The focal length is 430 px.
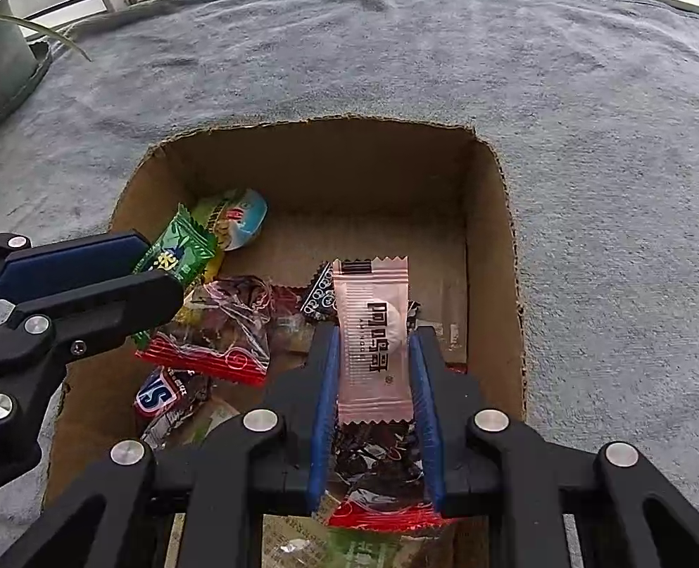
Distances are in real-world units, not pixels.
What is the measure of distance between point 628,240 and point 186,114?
0.316m

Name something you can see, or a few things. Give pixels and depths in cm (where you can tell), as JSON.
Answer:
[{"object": "open cardboard box", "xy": [490, 234], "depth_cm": 17.5}, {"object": "red-edged clear packet", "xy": [217, 331]}, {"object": "pink candy", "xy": [372, 338], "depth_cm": 12.5}]

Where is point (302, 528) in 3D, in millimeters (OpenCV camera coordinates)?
(-18, 91, 141)

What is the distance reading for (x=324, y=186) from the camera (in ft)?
0.717

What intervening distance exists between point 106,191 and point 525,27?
0.357 metres

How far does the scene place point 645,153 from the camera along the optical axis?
230mm

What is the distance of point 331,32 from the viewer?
315 millimetres

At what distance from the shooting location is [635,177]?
224 mm

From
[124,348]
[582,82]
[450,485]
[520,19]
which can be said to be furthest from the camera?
[520,19]

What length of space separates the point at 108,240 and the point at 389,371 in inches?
3.94

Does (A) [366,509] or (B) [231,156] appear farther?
(B) [231,156]

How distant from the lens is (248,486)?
0.068 metres

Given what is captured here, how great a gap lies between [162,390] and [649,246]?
10.01 inches

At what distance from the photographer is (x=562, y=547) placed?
0.050m

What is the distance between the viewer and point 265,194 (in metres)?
0.230

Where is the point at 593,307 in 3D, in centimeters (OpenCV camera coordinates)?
(12.5, 1.5, 19.8)

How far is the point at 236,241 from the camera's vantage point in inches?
8.39

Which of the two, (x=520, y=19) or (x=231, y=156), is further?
(x=520, y=19)
